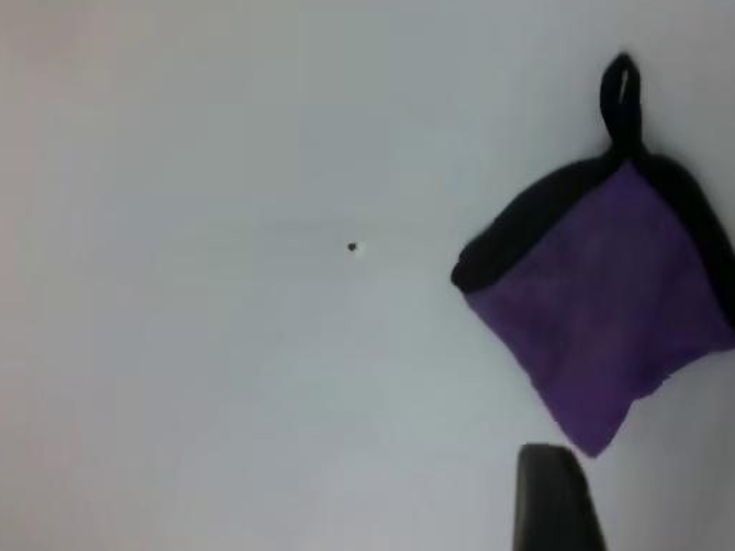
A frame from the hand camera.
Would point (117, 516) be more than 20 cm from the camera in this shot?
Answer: yes
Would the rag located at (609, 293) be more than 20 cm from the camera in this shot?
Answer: yes
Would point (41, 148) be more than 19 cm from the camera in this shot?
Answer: yes
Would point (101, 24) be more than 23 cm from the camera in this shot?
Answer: yes
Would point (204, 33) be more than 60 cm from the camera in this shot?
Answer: no
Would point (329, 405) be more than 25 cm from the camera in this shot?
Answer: yes
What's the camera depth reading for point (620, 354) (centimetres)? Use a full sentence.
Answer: The camera is separated from point (620, 354) by 38.4 cm.
